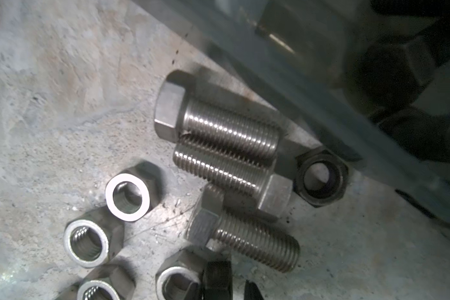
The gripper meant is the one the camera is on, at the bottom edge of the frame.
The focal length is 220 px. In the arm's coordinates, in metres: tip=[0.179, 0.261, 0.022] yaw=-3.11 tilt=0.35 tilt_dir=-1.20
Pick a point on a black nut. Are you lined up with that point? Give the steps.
Black nut: at (217, 296)
Going straight down, the gripper lands at: (217, 294)
Offset right in the picture ≈ 0.000 m
Offset up in the picture ≈ 0.001 m
Picture right, in the arm's axes = (cos(yaw), sin(yaw)) = (cos(-3.11), sin(-3.11)) = (-1.000, -0.032)
Picture up, in the arm's axes = (-sin(yaw), cos(yaw)) = (0.032, -1.000)
Move = offset right × picture right + offset up × picture up = 0.000 × (-1.000, -0.032) + 0.001 × (0.032, -1.000) = (0.000, -0.001) m
Goal = tip + move = (0.179, 0.261) + (0.000, -0.001) = (0.179, 0.260) m
Distance to move = √(0.000² + (-0.001)²) = 0.001 m
Lined up (within 0.02 m)? 0.001 < 0.02, so yes
